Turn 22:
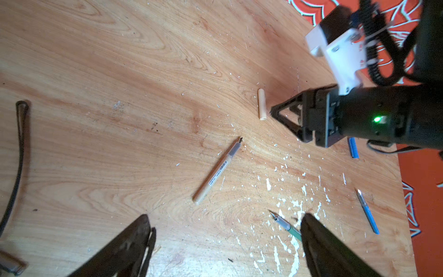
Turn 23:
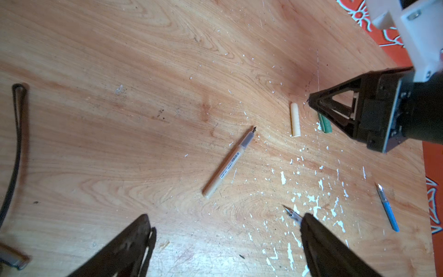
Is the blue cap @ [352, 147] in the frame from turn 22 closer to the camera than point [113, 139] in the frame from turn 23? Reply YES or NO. NO.
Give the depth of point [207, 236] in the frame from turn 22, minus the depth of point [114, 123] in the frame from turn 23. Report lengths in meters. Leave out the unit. 0.046
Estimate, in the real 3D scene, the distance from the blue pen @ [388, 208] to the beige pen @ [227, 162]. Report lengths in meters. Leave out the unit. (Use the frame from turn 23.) 0.446
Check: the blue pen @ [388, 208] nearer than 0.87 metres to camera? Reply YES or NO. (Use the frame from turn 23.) YES.
